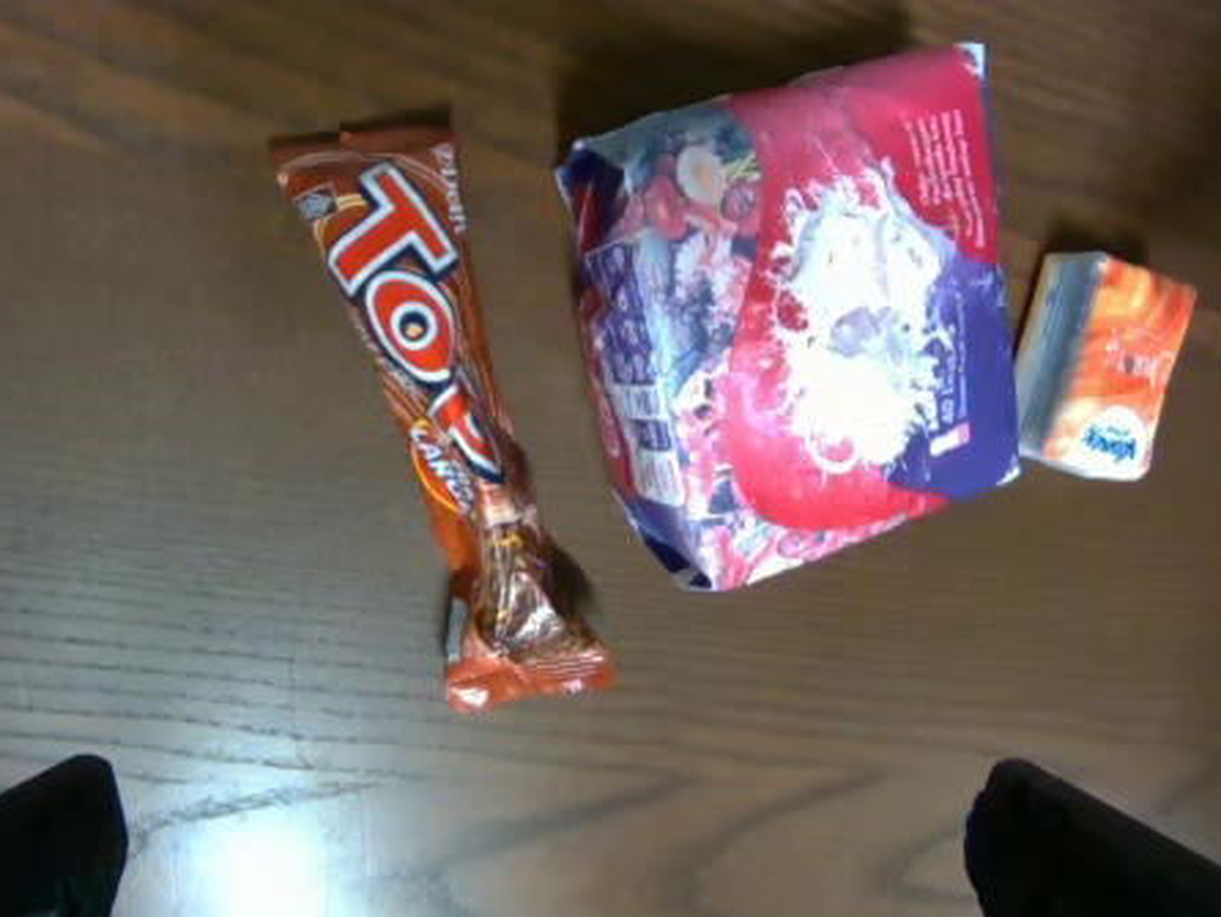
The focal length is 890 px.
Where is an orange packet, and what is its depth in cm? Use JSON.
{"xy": [368, 182], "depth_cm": 23.4}
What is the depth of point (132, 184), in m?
0.237
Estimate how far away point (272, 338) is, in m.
0.255
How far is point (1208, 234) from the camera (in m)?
0.357
